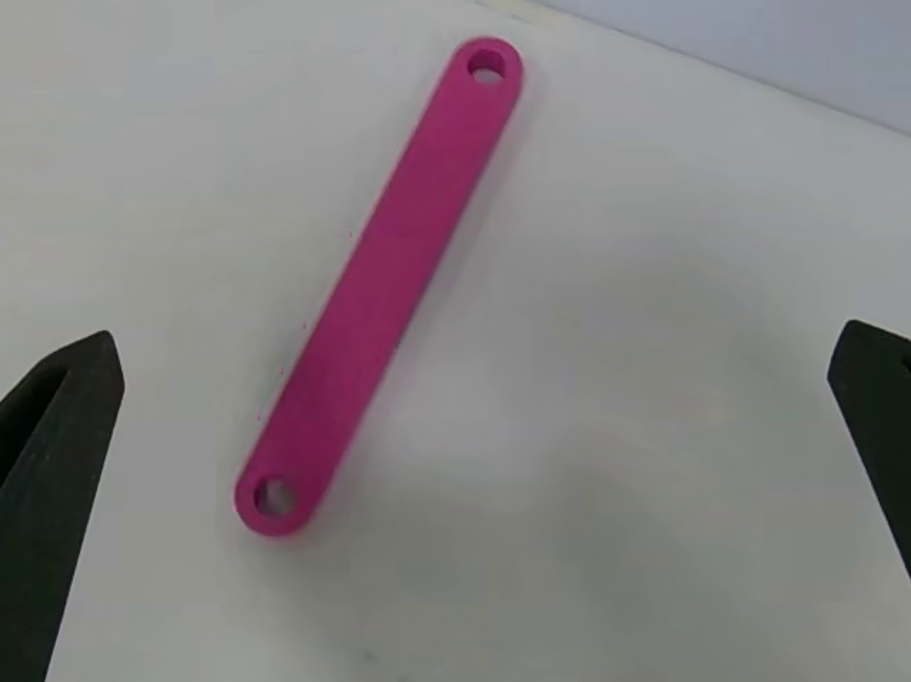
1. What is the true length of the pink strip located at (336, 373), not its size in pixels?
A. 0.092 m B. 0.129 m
B
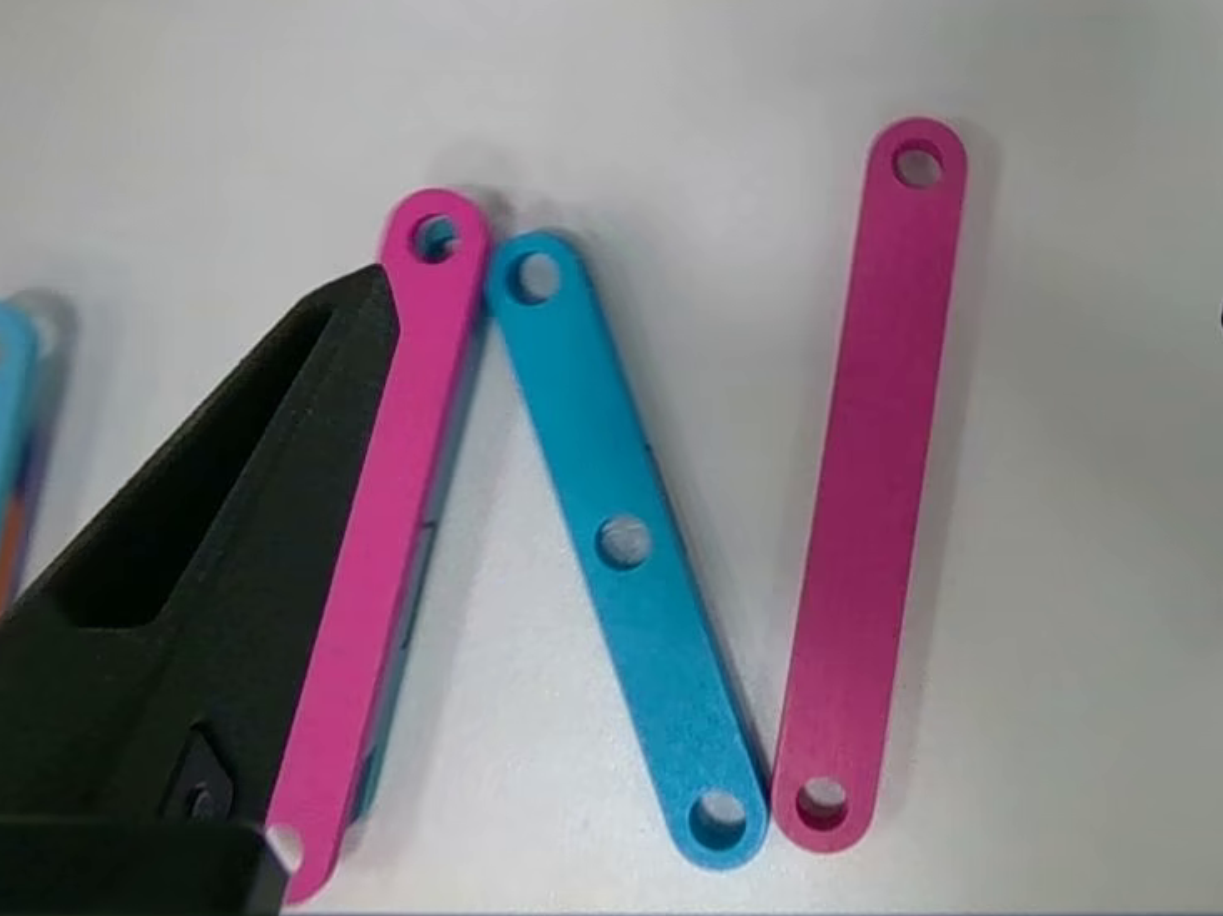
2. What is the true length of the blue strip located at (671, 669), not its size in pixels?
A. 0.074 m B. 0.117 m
B
